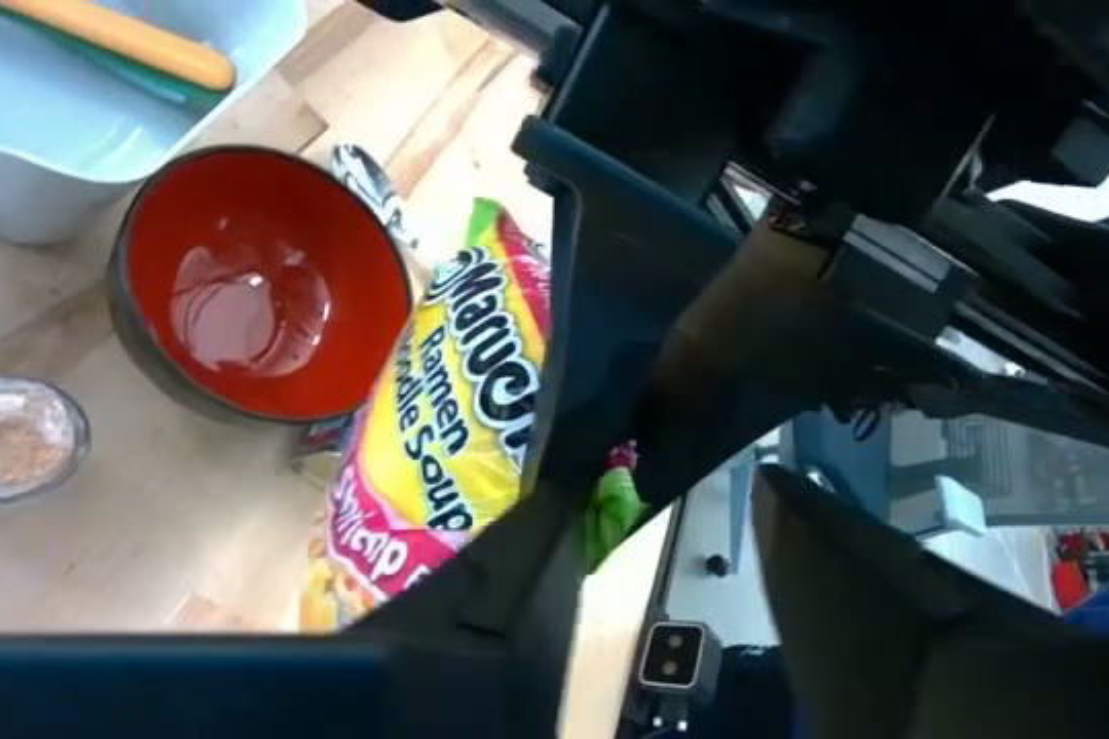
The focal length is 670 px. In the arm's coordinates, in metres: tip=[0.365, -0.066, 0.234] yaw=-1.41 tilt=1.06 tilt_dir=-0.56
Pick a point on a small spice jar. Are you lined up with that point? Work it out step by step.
Small spice jar: at (7, 444)
Going straight down, the gripper lands at: (647, 495)
Gap right in the image ≈ -0.063 m
Gap up in the image ≈ 0.028 m
Image right, in the arm's axes = (cos(yaw), sin(yaw)) = (cos(-1.41), sin(-1.41)) = (0.160, -0.987)
Image up, in the arm's axes = (-sin(yaw), cos(yaw)) = (0.987, 0.160)
Move = gap right × image right + gap up × image up = -0.063 × (0.160, -0.987) + 0.028 × (0.987, 0.160) = (0.018, 0.067) m
Goal = tip + move = (0.365, -0.066) + (0.018, 0.067) = (0.383, 0.001) m
Distance to move = √(0.018² + 0.067²) = 0.069 m
Lined up (within 0.02 m)? 0.069 ≥ 0.02, so no
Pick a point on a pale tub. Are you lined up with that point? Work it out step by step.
Pale tub: at (70, 124)
Going straight down, the gripper lands at: (647, 495)
Gap right in the image ≈ -0.071 m
Gap up in the image ≈ 0.173 m
Image right, in the arm's axes = (cos(yaw), sin(yaw)) = (cos(-1.41), sin(-1.41)) = (0.160, -0.987)
Image up, in the arm's axes = (-sin(yaw), cos(yaw)) = (0.987, 0.160)
Move = gap right × image right + gap up × image up = -0.071 × (0.160, -0.987) + 0.173 × (0.987, 0.160) = (0.159, 0.098) m
Goal = tip + move = (0.365, -0.066) + (0.159, 0.098) = (0.524, 0.032) m
Distance to move = √(0.159² + 0.098²) = 0.187 m
Lined up (within 0.02 m)? 0.187 ≥ 0.02, so no
